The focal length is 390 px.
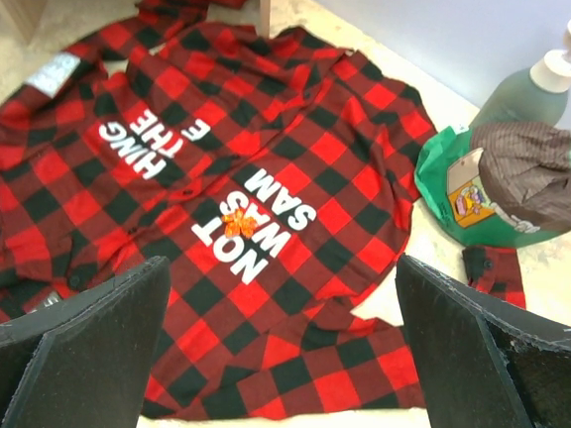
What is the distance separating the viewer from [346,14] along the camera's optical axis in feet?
2.268

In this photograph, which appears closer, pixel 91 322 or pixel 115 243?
pixel 91 322

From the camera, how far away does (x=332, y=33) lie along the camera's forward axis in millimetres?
683

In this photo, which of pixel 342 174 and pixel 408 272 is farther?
pixel 342 174

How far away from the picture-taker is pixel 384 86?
62.3 cm

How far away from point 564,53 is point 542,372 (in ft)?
1.623

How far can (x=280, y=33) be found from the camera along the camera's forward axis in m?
0.650

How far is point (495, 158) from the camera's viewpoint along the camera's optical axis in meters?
0.428

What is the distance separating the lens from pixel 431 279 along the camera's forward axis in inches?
4.52

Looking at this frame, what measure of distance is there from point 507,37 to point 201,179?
1.492 ft

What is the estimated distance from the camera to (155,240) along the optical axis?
47.7 centimetres

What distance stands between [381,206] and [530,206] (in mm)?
175

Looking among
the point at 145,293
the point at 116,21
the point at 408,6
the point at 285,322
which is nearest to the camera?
the point at 145,293

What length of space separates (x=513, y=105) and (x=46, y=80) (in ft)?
2.079

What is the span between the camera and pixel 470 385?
3.53 inches

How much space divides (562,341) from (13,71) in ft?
2.438

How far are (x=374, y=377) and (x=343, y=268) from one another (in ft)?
0.421

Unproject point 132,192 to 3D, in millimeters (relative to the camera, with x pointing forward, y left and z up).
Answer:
(507, 200, 28)

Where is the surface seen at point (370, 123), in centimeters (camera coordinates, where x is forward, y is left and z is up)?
(56.4, -12.2, 13.1)

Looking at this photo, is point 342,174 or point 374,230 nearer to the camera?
point 374,230

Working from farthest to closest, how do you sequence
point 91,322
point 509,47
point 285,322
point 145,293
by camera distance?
1. point 509,47
2. point 285,322
3. point 145,293
4. point 91,322

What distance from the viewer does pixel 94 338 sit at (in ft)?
0.297

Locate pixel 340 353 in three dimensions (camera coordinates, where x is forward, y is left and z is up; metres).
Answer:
(0.434, -0.061, -0.156)
